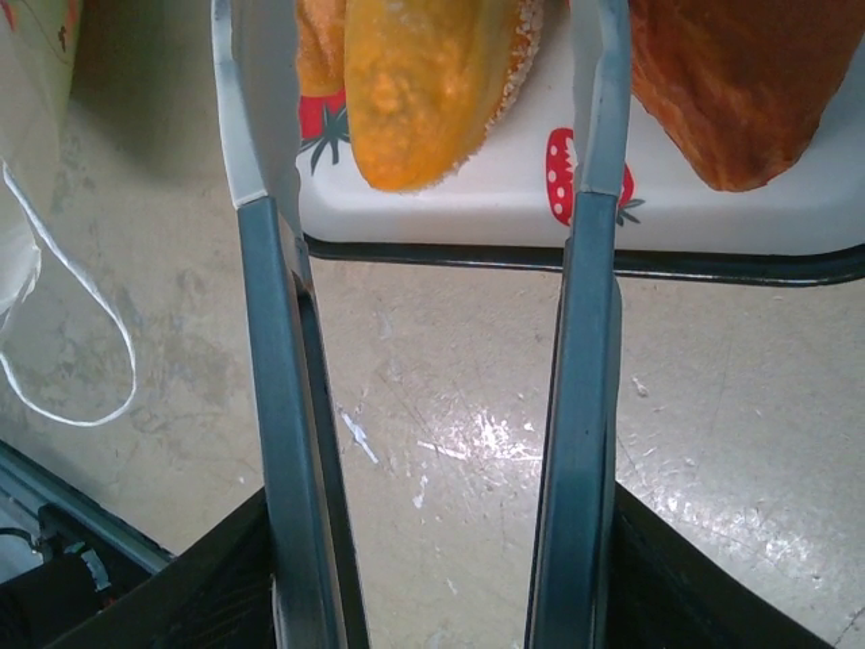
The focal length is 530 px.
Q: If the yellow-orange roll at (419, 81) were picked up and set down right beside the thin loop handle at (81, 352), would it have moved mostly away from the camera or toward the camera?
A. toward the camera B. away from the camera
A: B.
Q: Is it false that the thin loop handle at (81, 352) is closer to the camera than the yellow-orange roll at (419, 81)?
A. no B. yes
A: B.
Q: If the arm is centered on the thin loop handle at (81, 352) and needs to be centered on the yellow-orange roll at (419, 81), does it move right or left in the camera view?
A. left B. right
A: B.
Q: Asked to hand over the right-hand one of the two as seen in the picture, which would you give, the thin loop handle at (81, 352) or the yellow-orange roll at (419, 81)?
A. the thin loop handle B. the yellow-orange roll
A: B.
